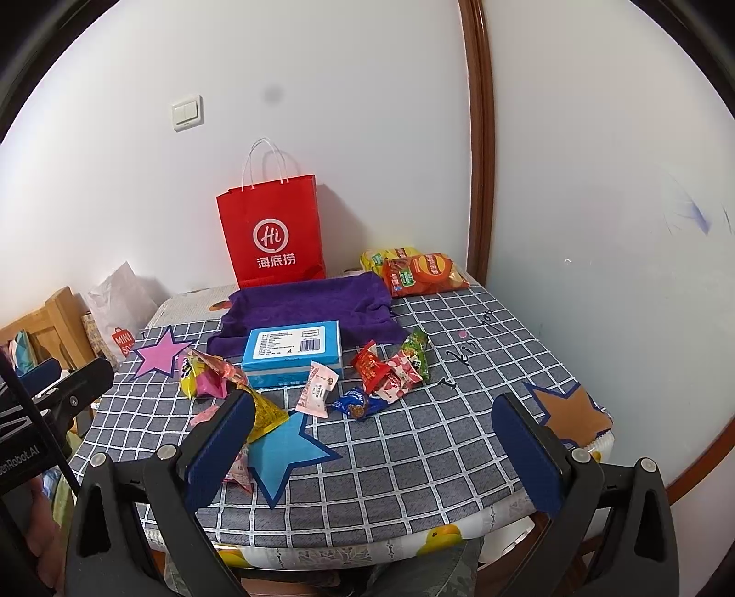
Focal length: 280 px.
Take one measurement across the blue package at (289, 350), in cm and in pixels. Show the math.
Physical size ≈ 9.9 cm
Endpoints: (287, 325), (293, 385)
Size in the image = sqrt((293 - 287)^2 + (385 - 325)^2) = 60 px
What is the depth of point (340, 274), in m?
0.775
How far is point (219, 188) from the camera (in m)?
0.616
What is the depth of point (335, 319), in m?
0.573
